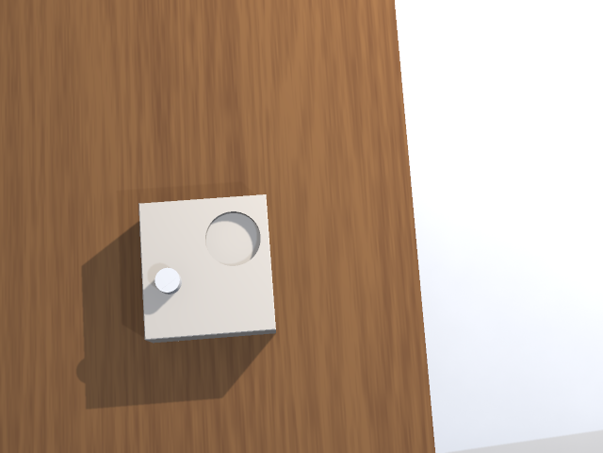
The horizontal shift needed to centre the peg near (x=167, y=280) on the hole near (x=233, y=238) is 5 centimeters.
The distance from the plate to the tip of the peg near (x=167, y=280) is 1 centimeter.
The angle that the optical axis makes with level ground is 79°.
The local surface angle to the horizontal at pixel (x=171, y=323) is 0°.
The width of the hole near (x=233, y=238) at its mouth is 3 centimeters.
